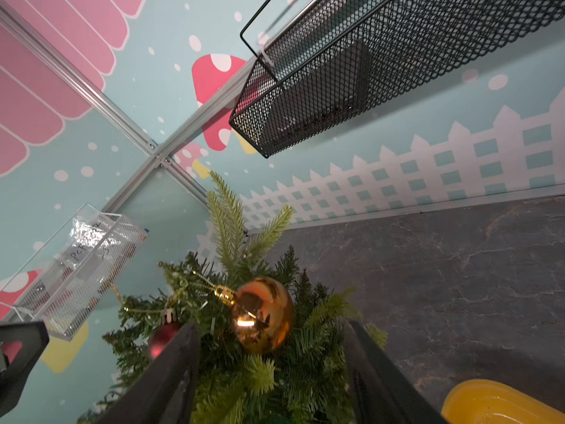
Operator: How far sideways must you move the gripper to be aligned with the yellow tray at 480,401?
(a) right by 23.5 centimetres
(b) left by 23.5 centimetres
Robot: (a) right by 23.5 centimetres
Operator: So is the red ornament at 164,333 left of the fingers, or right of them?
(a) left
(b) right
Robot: (a) left
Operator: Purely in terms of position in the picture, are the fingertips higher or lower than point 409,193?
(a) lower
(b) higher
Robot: (a) lower
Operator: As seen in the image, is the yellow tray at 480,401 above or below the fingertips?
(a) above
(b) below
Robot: (b) below
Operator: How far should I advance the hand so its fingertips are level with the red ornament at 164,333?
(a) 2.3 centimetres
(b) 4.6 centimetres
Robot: (b) 4.6 centimetres
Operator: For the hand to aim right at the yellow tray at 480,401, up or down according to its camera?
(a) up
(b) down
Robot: (b) down
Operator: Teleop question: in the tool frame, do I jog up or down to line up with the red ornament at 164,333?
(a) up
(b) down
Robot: (b) down
